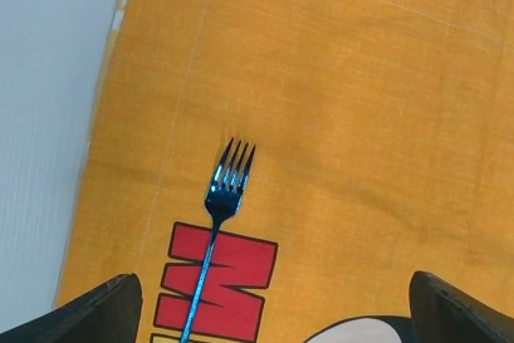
How far forward, along the gripper's axis, is the blue fork at pixel (201,285) from the tips of the jaws (centimetres)?
10.5cm in the pointing direction.

Is it a move to the right to line the TCP up with the blue fork at pixel (201,285)? (yes/no)
no

What forward advance puts the fingertips level with the orange placemat at pixel (427,133) (centimetres)?
About 20.4cm.

Relative to the gripper, is the orange placemat at pixel (427,133) on the left? (yes/no)
no

